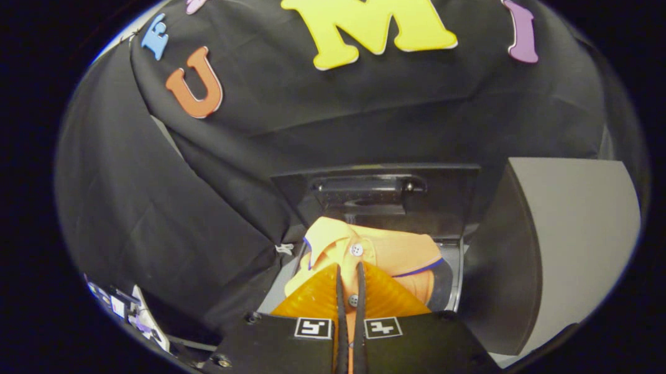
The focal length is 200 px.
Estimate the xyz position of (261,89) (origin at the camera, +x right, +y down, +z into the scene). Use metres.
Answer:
(-0.230, -0.343, 0.521)

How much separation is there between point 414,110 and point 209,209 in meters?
0.980

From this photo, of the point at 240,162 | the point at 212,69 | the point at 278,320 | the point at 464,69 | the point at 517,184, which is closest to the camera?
the point at 278,320

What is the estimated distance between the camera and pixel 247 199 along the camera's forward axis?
3.216 ft

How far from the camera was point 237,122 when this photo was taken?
0.640 metres

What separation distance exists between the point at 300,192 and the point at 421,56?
1.547ft

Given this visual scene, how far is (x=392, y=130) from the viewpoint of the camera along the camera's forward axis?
558mm

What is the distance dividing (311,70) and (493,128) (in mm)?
579

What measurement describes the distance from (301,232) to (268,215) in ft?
0.859

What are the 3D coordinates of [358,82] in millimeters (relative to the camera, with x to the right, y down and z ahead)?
(60, -317, 458)

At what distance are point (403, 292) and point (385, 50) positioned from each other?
0.536 m

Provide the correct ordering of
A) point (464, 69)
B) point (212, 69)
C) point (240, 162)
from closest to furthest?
point (464, 69), point (212, 69), point (240, 162)

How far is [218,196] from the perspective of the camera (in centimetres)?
88.0

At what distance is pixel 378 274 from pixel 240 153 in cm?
79.9

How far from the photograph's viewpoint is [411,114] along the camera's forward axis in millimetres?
498

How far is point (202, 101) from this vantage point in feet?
1.882

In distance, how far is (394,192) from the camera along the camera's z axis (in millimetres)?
304

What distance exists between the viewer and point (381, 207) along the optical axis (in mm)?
350

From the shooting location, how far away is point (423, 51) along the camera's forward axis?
0.340 metres

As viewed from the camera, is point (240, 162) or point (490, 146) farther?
point (240, 162)

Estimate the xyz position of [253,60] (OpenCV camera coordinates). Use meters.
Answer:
(-0.250, -0.423, 0.439)

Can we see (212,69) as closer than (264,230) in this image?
Yes

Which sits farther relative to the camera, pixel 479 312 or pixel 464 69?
pixel 464 69
